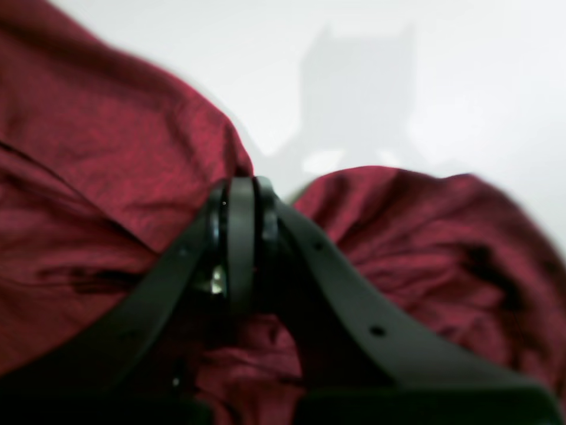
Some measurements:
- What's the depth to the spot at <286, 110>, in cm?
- 13.0 centimeters from the camera.
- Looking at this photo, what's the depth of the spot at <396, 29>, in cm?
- 12.9 centimeters.
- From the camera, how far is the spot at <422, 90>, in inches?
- The depth is 5.2 inches.
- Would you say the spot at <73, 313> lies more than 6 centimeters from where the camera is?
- yes
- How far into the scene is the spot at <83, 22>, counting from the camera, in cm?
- About 12.0 centimeters.
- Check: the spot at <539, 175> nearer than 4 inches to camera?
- no
